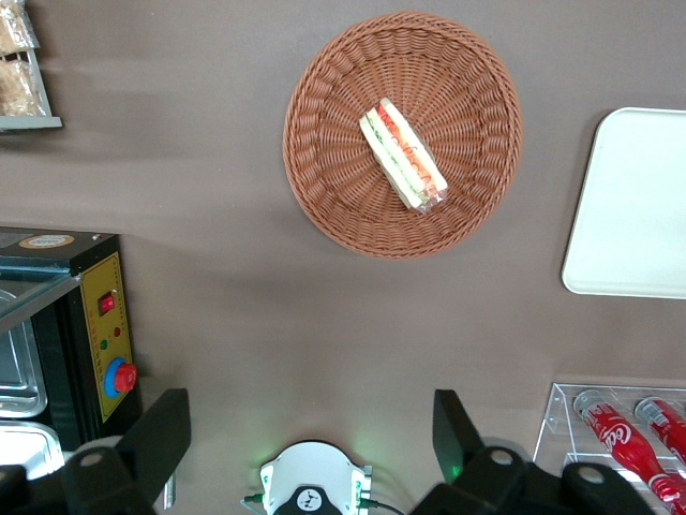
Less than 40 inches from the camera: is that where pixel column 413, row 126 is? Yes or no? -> Yes
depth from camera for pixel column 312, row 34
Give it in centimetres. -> Estimated at 52.2 centimetres.
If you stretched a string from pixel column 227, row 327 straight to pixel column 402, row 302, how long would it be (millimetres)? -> Estimated: 281 millimetres.
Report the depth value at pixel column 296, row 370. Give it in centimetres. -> The depth is 69.0 centimetres.
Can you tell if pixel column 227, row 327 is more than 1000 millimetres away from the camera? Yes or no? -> No
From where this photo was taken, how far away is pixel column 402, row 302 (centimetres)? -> 64.6 centimetres from the camera.
